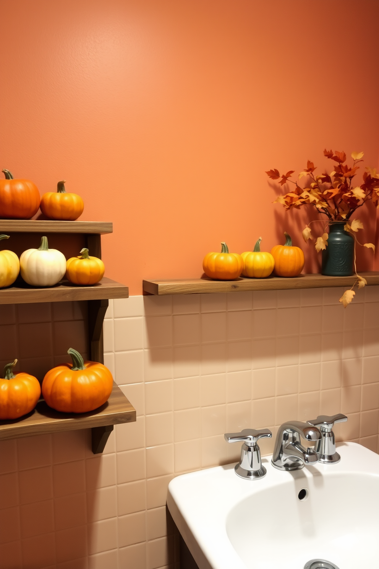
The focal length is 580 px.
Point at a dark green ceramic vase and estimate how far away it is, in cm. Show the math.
Position in the image: (339, 252)
Endpoints: (337, 276), (340, 221)
Span in pixels = sqrt((340 - 337)^2 + (276 - 221)^2) = 55 px
Actual span: about 12.0 cm
Distance from the camera = focal length * actual span / span in pixels = 580 * 12.0 / 55 = 126.5 cm
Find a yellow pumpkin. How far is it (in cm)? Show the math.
Position in the image: (62, 204)
Endpoints: (41, 200), (83, 208)
Span in pixels = sqrt((83 - 41)^2 + (208 - 200)^2) = 43 px
Actual span: about 7.6 cm
Distance from the camera = focal length * actual span / span in pixels = 580 * 7.6 / 43 = 102.5 cm
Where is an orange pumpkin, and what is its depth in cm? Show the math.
Position in the image: (77, 385)
Endpoints: (42, 392), (112, 379)
Span in pixels = sqrt((112 - 42)^2 + (392 - 379)^2) = 71 px
Actual span: about 12.2 cm
Distance from the camera = focal length * actual span / span in pixels = 580 * 12.2 / 71 = 99.7 cm
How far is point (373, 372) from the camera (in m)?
1.432
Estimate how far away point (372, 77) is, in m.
1.353
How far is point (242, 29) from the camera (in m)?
1.216
